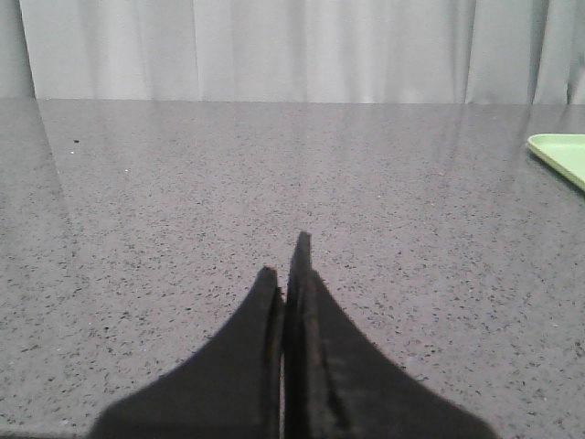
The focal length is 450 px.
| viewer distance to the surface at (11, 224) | 0.353 m |
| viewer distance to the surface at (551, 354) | 0.222 m |
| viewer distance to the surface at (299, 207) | 0.382 m |
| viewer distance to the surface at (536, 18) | 0.695 m |
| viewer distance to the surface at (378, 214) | 0.368 m |
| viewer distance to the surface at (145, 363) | 0.218 m |
